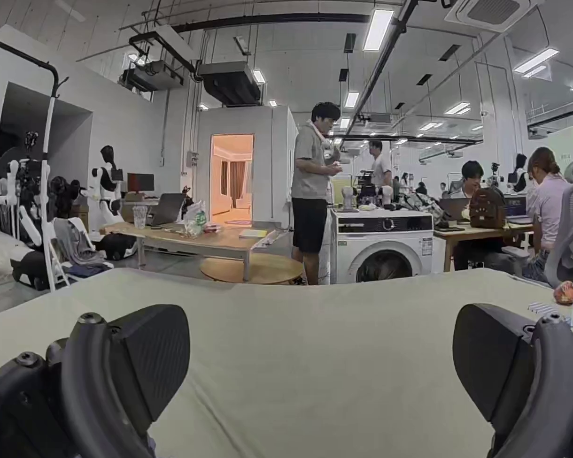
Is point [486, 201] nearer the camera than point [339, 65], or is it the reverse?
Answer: Point [486, 201]
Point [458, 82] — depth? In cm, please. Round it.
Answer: 598cm
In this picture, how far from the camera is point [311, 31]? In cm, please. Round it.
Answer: 559cm
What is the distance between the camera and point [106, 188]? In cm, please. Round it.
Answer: 317cm
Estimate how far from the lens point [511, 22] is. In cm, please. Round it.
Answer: 186cm
